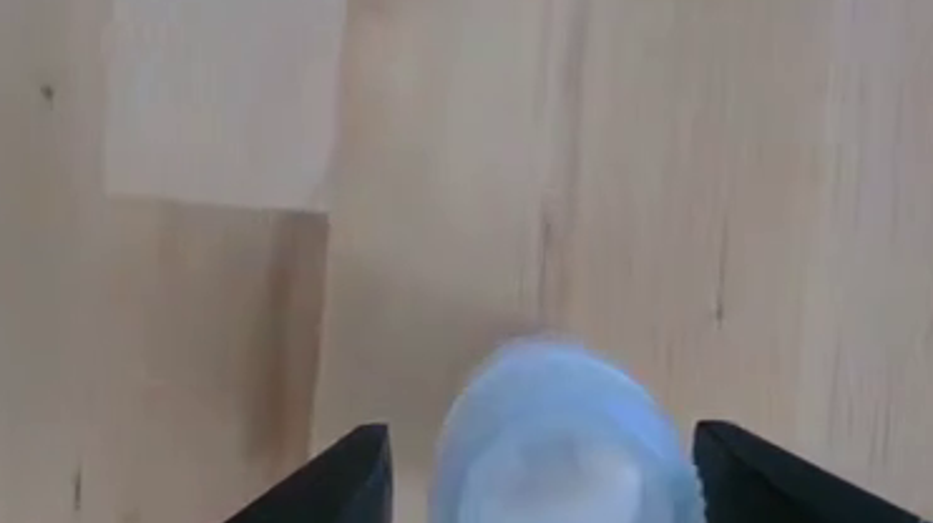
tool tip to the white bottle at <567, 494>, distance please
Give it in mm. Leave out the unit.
20
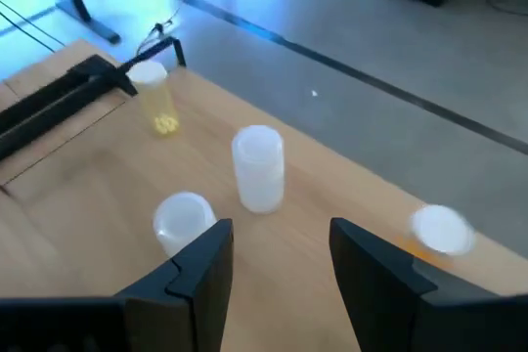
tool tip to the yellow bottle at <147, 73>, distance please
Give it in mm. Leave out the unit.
180
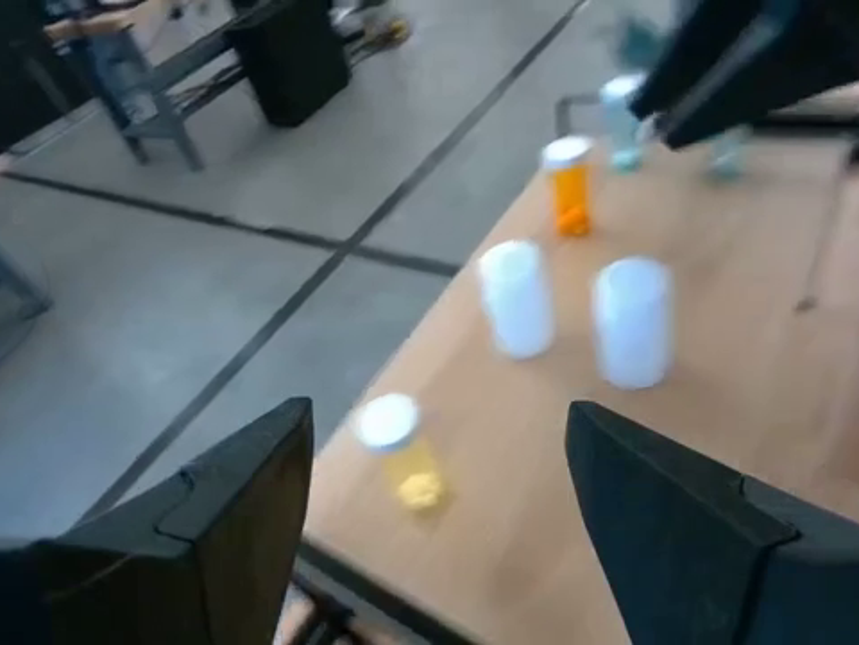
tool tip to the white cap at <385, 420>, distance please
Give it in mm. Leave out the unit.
142
